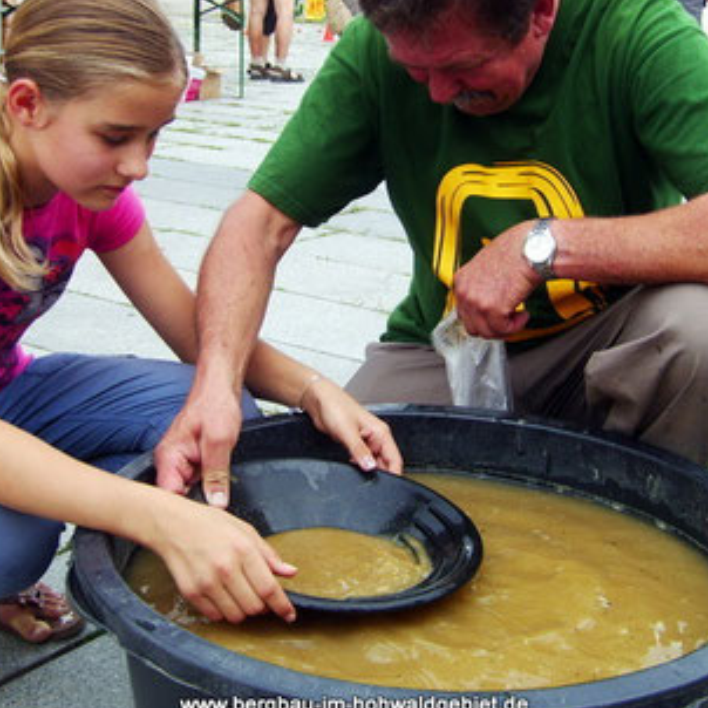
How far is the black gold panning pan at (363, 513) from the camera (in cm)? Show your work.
Edge pixels: (228, 509), (479, 531)
True size: about 34.7 cm
Size in the image = sqrt((479 - 228)^2 + (531 - 509)^2) = 252 px
Focal length: about 1270 px
Distance = focal length * true size / size in the image = 1270 * 34.7 / 252 = 174.9 cm
